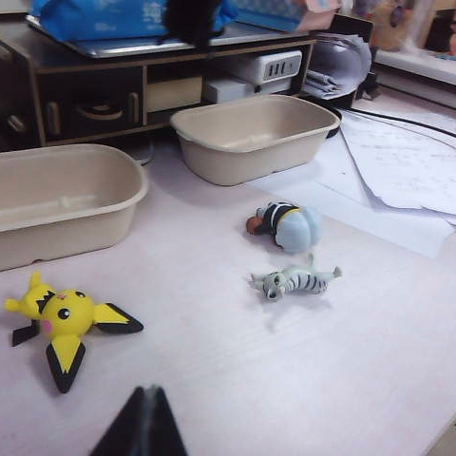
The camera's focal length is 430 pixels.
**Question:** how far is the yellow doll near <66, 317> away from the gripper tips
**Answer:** Around 16.6 centimeters.

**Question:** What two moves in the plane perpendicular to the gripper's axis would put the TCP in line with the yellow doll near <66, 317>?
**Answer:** Left 6.5 centimeters / down 8.5 centimeters.

